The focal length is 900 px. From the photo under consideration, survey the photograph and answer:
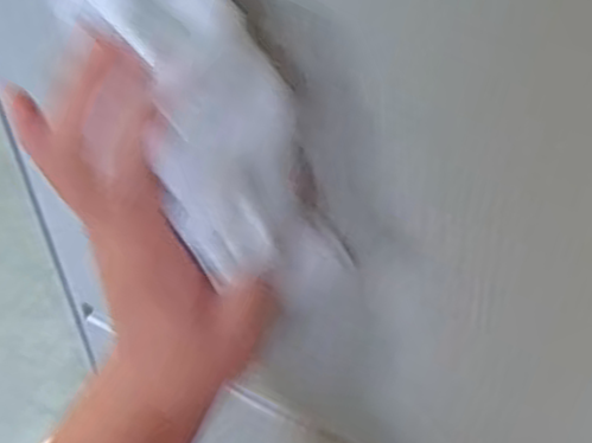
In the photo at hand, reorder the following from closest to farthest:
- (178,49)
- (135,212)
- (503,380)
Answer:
(178,49) → (135,212) → (503,380)

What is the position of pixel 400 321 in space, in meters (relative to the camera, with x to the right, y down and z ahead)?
(0.039, 0.037, 0.342)

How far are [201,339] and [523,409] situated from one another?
121 mm

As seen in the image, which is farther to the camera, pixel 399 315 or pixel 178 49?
pixel 399 315

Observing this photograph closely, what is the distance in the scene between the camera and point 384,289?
1.084ft

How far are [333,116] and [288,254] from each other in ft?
0.209

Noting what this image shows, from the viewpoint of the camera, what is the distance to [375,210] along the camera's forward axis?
0.997ft

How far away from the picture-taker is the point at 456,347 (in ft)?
1.101

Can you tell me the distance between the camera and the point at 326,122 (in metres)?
0.290

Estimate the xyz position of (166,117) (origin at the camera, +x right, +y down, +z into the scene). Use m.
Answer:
(-0.040, -0.032, 0.275)

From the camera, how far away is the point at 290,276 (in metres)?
0.338

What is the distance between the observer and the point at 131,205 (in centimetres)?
29.8

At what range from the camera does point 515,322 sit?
0.999 feet

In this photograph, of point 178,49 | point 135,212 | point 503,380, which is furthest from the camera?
point 503,380

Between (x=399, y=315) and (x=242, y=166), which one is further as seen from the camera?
(x=399, y=315)

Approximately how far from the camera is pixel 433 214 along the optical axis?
292 millimetres

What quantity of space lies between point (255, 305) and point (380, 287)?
0.151ft

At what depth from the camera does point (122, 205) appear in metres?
0.300

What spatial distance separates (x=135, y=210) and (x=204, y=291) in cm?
4.0

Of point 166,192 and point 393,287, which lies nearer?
point 166,192

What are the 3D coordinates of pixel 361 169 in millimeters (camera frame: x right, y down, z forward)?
(21, -17, 295)

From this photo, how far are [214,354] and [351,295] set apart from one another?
0.183ft

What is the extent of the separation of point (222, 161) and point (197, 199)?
0.64 inches
